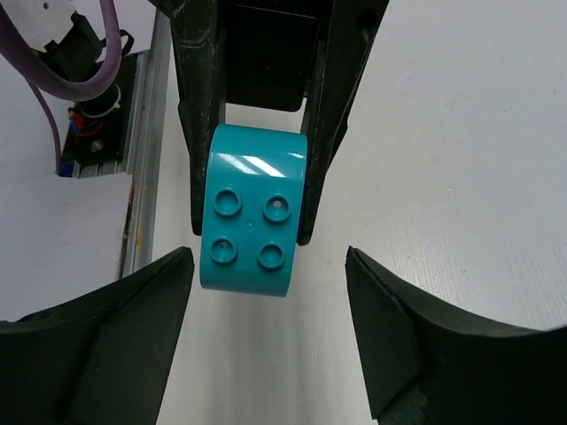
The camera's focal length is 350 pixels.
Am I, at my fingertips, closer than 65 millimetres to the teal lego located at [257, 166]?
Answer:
yep
